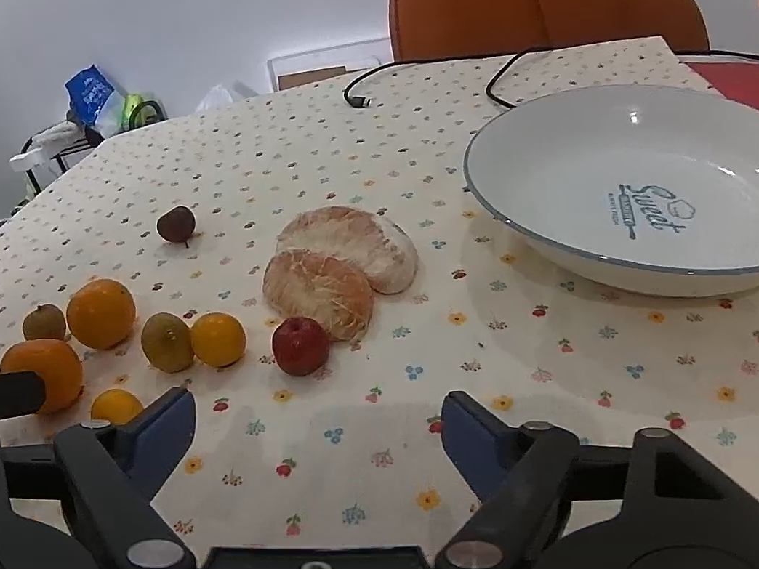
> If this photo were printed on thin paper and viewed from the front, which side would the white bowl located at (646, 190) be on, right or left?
right
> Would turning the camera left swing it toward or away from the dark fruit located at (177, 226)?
toward
